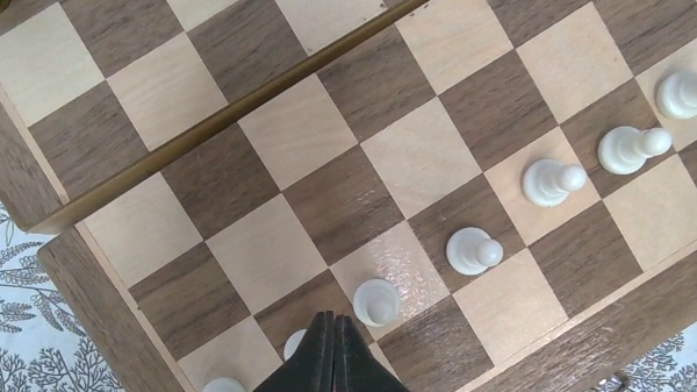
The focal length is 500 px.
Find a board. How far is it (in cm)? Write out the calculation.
Position in the image: (320, 199)
Endpoints: (375, 35), (592, 383)
Span in the image = √((592 − 375)² + (383 − 35)²) = 410 px
Physical span ≈ 14.1 cm
Depth = focal length × physical span ÷ span in the image = 500 × 14.1 ÷ 410 = 17.2 cm
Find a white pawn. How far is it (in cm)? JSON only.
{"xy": [685, 91], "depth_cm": 16.0}
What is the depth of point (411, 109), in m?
0.167
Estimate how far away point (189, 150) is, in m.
0.169
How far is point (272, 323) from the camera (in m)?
0.170
